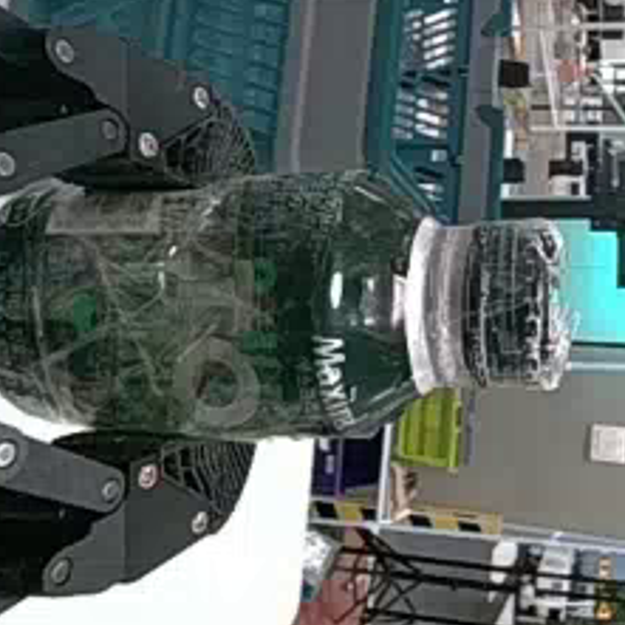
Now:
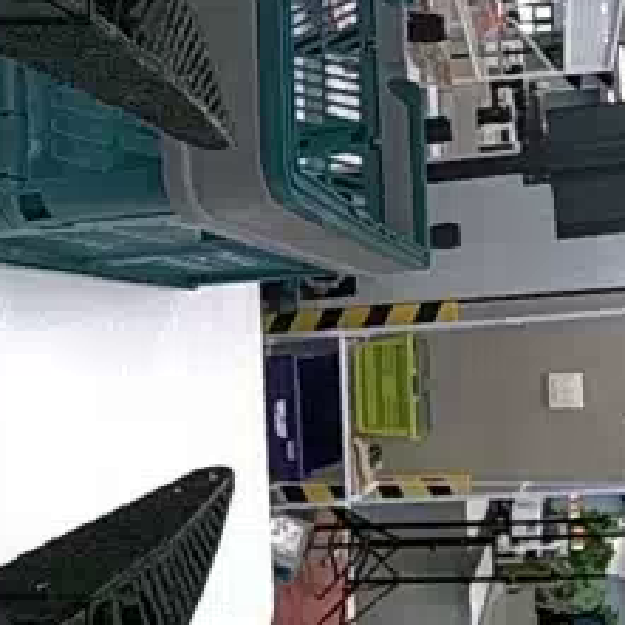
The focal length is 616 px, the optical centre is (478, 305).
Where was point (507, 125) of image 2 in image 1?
[578, 179]
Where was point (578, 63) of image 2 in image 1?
out of view
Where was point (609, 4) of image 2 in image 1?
out of view
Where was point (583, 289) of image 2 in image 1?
out of view
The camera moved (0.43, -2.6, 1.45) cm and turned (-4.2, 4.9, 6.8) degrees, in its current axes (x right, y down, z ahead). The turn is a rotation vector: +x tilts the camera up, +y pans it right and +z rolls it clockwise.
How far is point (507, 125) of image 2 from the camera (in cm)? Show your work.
Same point in image 1: (578, 179)
Lens distortion: small
Corrected for the turn = (578, 179) rotated by (4.2, -4.9, -6.8) degrees = (508, 125)
Shift in x = 508 - 507 = 1 px, too small to triangulate
Depth: about 872.2 cm
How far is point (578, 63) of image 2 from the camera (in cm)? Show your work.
Same point in image 1: out of view, so can't triangulate
Depth: about 240.9 cm
